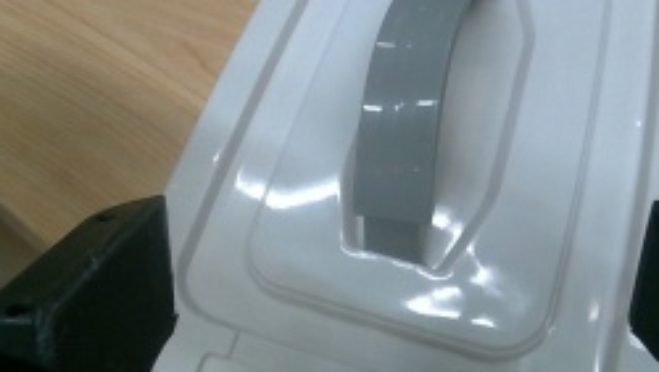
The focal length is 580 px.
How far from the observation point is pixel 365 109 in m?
0.170

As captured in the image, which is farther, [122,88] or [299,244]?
[122,88]

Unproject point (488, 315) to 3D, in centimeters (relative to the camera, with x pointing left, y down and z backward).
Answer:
(-5.0, 4.1, -17.7)

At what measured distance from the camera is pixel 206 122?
21.6cm

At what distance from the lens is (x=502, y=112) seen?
0.208 metres

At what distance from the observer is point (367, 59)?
0.227 metres

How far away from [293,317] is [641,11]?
0.172 metres

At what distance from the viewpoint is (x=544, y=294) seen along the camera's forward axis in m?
0.178

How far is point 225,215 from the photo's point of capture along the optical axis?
201 millimetres

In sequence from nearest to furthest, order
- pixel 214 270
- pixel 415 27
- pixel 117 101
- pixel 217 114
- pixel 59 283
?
pixel 59 283 < pixel 415 27 < pixel 214 270 < pixel 217 114 < pixel 117 101

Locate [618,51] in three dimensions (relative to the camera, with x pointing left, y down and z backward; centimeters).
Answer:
(-10.7, -5.0, -21.1)

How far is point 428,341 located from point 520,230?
0.159ft

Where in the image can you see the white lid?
(446,191)

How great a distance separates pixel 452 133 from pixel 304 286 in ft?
0.246

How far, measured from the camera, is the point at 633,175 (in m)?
0.190

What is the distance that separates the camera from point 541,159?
199mm

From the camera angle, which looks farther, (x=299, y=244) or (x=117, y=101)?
(x=117, y=101)

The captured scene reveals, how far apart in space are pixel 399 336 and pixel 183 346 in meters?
0.068
